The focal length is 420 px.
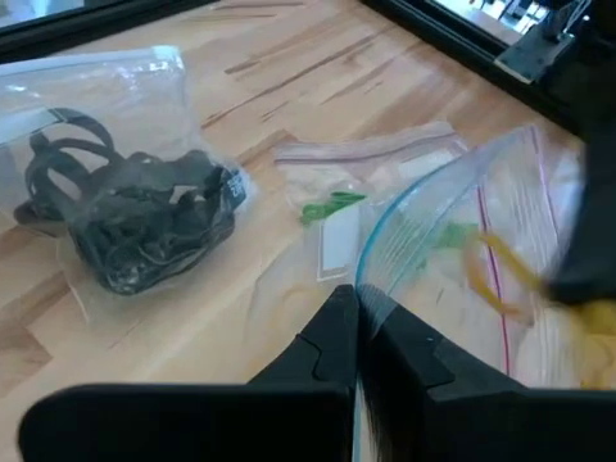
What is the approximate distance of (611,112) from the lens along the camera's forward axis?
4.44 inches

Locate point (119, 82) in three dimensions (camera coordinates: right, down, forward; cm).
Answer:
(-12.3, -9.7, 27.0)

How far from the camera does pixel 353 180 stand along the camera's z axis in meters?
0.354

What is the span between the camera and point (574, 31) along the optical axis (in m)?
0.457

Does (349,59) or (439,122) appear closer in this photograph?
(439,122)

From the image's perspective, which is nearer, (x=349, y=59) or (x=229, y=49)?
(x=229, y=49)

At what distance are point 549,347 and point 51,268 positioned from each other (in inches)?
13.44

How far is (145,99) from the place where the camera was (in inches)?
10.87

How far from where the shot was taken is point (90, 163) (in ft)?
0.768

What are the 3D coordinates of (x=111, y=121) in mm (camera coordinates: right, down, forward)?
(-122, -68, 256)

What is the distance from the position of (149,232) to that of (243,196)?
0.063 meters

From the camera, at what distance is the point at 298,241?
30.3 cm

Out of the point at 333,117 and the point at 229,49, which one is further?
the point at 229,49

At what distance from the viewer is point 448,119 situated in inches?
17.41

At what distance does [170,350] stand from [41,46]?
0.290 meters

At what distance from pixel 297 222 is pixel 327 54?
24.3cm

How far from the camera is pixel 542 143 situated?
0.457 m
